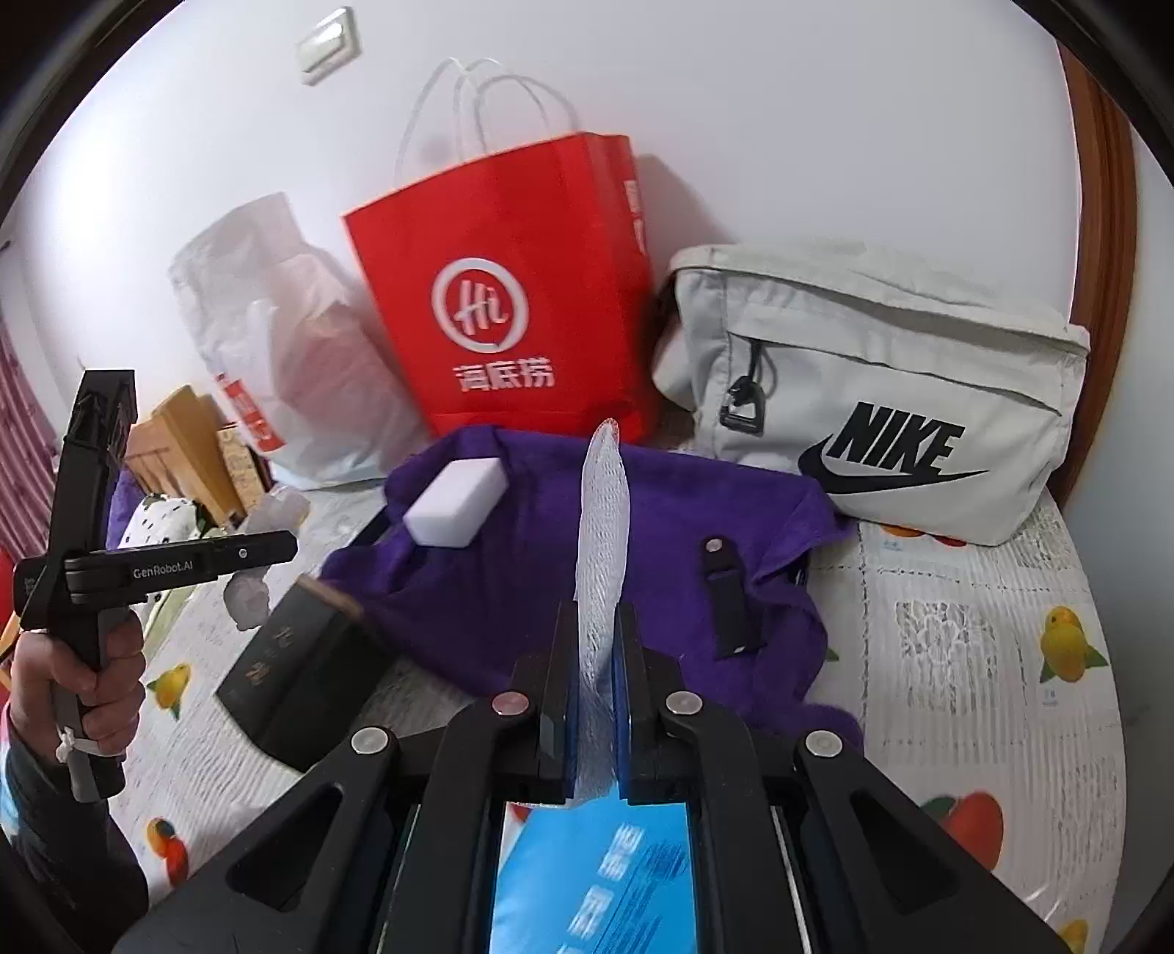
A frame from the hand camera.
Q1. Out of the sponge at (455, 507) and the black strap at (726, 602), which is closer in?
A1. black strap

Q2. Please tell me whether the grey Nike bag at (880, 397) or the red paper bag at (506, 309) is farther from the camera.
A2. red paper bag

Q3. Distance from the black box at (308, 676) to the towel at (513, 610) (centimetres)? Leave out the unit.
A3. 14.5

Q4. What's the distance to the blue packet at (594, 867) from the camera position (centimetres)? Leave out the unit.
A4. 12.9

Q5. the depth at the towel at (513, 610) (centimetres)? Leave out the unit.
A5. 29.7

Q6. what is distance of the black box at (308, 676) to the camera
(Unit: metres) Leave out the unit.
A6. 0.215

